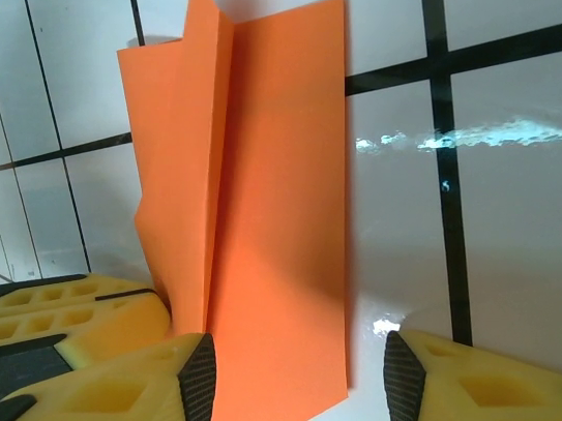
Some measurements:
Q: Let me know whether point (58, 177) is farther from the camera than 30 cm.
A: no
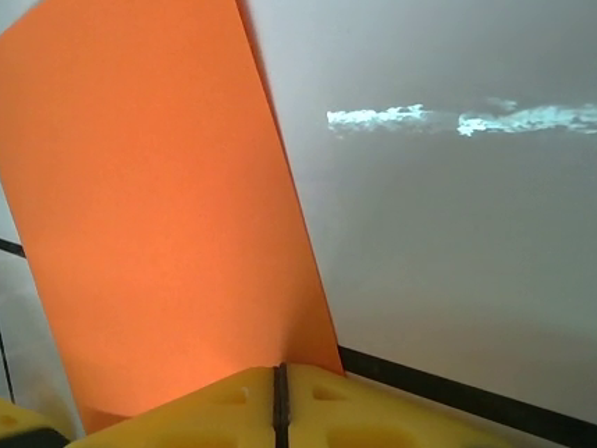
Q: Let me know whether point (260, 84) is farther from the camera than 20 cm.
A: no
